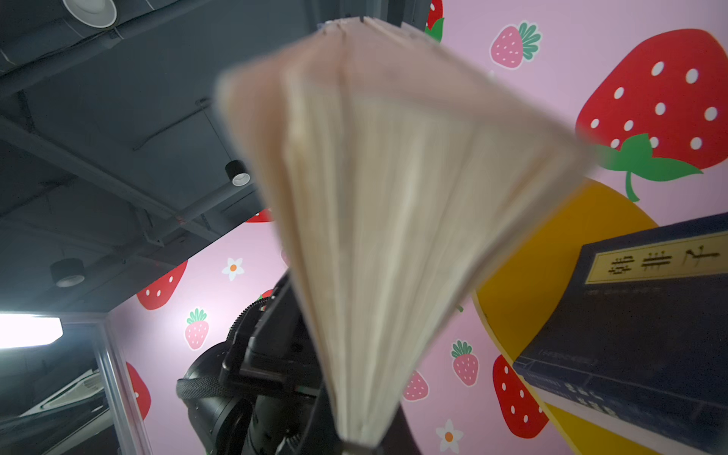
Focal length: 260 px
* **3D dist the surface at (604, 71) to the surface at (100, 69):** 271 cm
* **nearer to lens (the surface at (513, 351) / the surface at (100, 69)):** the surface at (513, 351)
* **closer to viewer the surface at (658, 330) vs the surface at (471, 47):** the surface at (658, 330)
